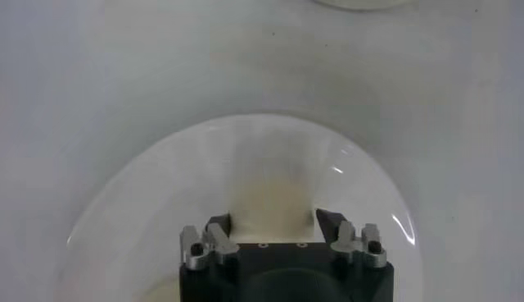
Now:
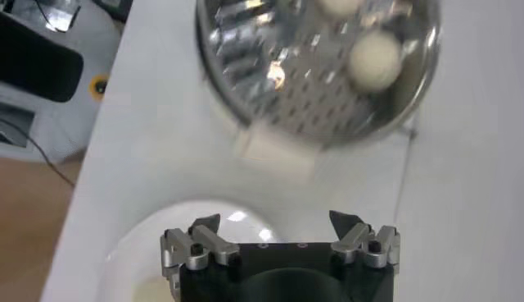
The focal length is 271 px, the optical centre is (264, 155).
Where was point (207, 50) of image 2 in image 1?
out of view
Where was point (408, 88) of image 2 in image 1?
out of view
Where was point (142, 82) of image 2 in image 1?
out of view
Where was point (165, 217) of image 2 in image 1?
[171, 165]
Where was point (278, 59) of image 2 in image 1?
out of view
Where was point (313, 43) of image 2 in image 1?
out of view
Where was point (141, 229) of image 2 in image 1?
[125, 193]
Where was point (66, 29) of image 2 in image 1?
out of view
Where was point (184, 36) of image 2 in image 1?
out of view
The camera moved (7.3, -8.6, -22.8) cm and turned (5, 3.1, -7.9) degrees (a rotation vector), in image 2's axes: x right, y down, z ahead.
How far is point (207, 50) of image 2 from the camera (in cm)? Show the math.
Match in image 1: out of view, so can't triangulate
Depth ≈ 30.6 cm
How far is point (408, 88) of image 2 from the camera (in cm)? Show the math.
Match in image 1: out of view, so can't triangulate
Depth ≈ 35.1 cm
